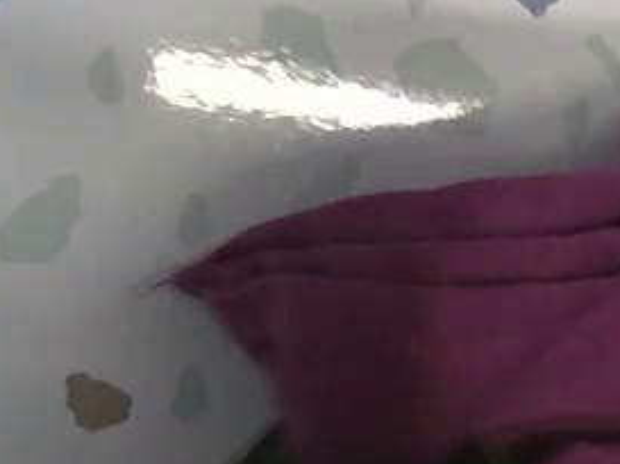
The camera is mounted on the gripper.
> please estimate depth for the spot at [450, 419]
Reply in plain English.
About 14.9 cm from the camera.
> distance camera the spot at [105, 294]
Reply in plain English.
Maybe 14.1 cm.
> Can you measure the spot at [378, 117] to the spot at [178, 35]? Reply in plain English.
About 3.4 cm.
